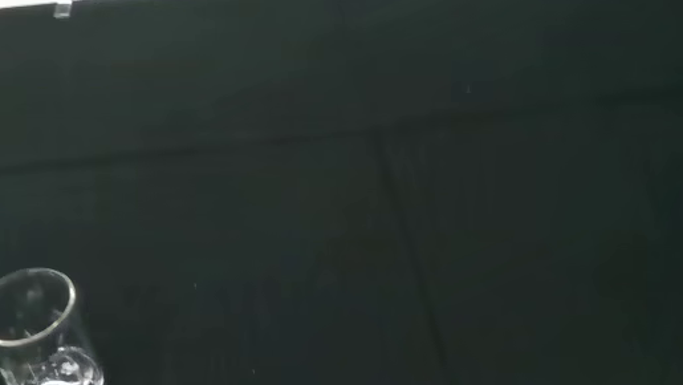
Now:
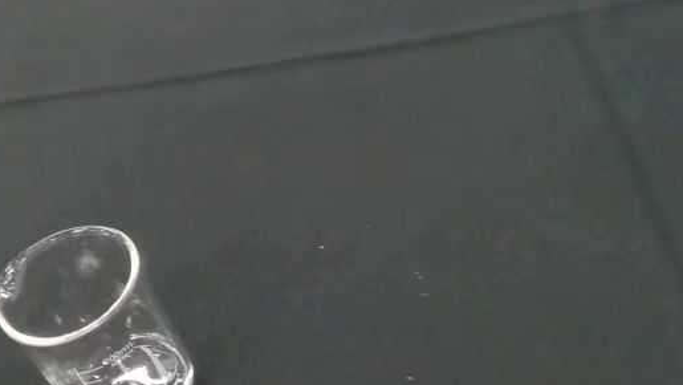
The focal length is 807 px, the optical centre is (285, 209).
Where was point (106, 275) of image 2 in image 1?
[49, 304]
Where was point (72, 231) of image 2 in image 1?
[27, 271]
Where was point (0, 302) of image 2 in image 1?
out of view
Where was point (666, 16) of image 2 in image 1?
[435, 131]
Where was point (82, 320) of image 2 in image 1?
[29, 334]
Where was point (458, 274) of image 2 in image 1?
[287, 304]
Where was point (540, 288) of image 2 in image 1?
[339, 313]
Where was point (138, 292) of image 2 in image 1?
[70, 317]
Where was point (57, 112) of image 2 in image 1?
out of view
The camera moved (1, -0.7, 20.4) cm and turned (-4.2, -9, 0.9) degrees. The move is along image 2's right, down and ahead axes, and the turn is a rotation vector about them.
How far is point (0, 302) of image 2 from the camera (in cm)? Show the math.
In image 1: out of view, so can't triangulate
Depth ≈ 36.7 cm
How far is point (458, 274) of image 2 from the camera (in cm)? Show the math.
In image 1: (287, 304)
Lens distortion: small
Without the rotation = (287, 304) rotated by (4.2, 9, -0.9) degrees = (416, 244)
Disparity in x = 416 - 458 = -42 px
Pixels from centre = 416 - 285 = 131 px
Depth = (focal length * move right - pixels from centre * move ahead) / disparity = (807 * 1 - 131 * 20.4) / (-42) = (807 - 2672.4) / (-42) = -1865.4 / (-42) = 44.4 cm
